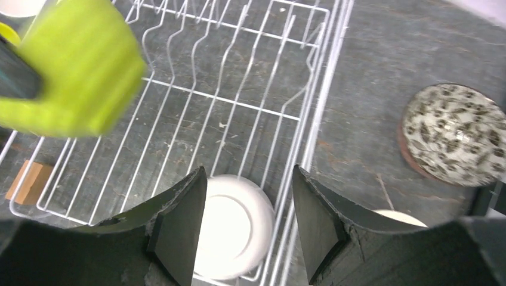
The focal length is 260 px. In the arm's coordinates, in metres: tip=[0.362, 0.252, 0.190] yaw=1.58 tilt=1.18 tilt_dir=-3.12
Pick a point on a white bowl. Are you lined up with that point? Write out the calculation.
White bowl: pixel (237, 220)
Going straight down, the gripper lands at: (252, 193)
Gap right in the image ≈ -0.014 m
Gap up in the image ≈ -0.026 m
Image right, in the arm's axes = (cos(yaw), sin(yaw)) = (cos(1.58), sin(1.58)) = (-0.009, 1.000)
Image up, in the arm's axes = (-sin(yaw), cos(yaw)) = (-1.000, -0.009)
Move = gap right · image right + gap up · image up = -0.014 · (-0.009, 1.000) + (-0.026) · (-1.000, -0.009) = (0.026, -0.014) m
New position = tip + move = (0.362, 0.252) + (0.026, -0.014) = (0.388, 0.238) m
Length of the move = √(0.026² + (-0.014)²) = 0.030 m
Lined up (within 0.02 m)? 0.030 ≥ 0.02, so no
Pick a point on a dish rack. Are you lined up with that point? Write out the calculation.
Dish rack: pixel (225, 106)
Going straight down, the gripper lands at: (252, 193)
Gap right in the image ≈ -0.038 m
Gap up in the image ≈ 0.122 m
Image right, in the arm's axes = (cos(yaw), sin(yaw)) = (cos(1.58), sin(1.58)) = (-0.009, 1.000)
Image up, in the arm's axes = (-sin(yaw), cos(yaw)) = (-1.000, -0.009)
Move = gap right · image right + gap up · image up = -0.038 · (-0.009, 1.000) + 0.122 · (-1.000, -0.009) = (-0.122, -0.039) m
New position = tip + move = (0.362, 0.252) + (-0.122, -0.039) = (0.240, 0.213) m
Length of the move = √((-0.122)² + (-0.039)²) = 0.128 m
Lined up (within 0.02 m)? 0.128 ≥ 0.02, so no
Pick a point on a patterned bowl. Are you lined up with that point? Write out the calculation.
Patterned bowl: pixel (452, 125)
Going straight down, the gripper lands at: (252, 193)
Gap right in the image ≈ 0.248 m
Gap up in the image ≈ 0.088 m
Image right, in the arm's axes = (cos(yaw), sin(yaw)) = (cos(1.58), sin(1.58)) = (-0.009, 1.000)
Image up, in the arm's axes = (-sin(yaw), cos(yaw)) = (-1.000, -0.009)
Move = gap right · image right + gap up · image up = 0.248 · (-0.009, 1.000) + 0.088 · (-1.000, -0.009) = (-0.090, 0.247) m
New position = tip + move = (0.362, 0.252) + (-0.090, 0.247) = (0.272, 0.499) m
Length of the move = √((-0.090)² + 0.247²) = 0.263 m
Lined up (within 0.02 m)? 0.263 ≥ 0.02, so no
